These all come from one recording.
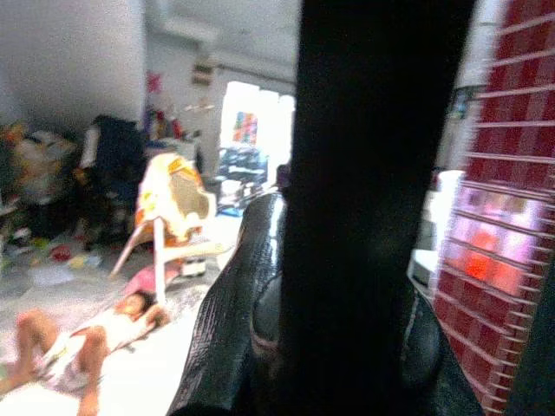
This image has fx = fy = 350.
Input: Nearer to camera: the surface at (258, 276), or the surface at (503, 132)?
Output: The surface at (258, 276)
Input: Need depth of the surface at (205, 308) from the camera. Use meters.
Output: 0.065 meters
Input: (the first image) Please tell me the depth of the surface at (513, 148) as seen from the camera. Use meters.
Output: 0.552 meters
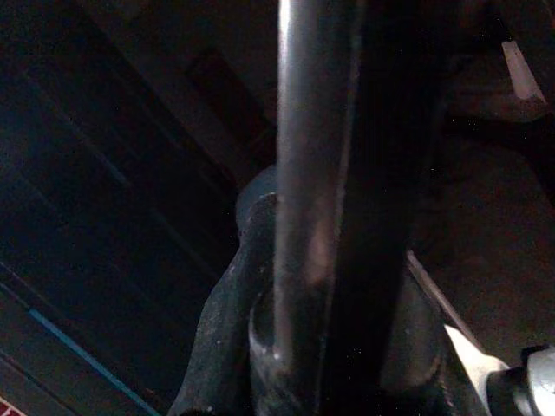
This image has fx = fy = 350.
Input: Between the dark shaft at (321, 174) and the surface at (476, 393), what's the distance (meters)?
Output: 0.050 meters
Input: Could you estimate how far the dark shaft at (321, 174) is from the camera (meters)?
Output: 0.053 meters
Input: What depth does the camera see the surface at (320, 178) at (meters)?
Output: 0.053 meters
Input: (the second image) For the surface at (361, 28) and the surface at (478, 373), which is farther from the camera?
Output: The surface at (478, 373)
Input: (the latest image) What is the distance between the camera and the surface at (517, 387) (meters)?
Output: 0.228 meters
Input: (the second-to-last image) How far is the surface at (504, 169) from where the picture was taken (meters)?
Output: 0.564 meters
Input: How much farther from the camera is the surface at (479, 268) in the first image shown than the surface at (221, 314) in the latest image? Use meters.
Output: 0.516 meters
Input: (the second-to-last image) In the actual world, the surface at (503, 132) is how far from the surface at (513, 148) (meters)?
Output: 0.039 meters
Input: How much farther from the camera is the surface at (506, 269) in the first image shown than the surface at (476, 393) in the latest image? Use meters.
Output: 0.465 meters
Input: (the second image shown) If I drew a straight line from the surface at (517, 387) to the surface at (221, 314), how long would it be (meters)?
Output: 0.251 meters
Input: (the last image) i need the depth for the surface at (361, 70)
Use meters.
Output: 0.049 meters
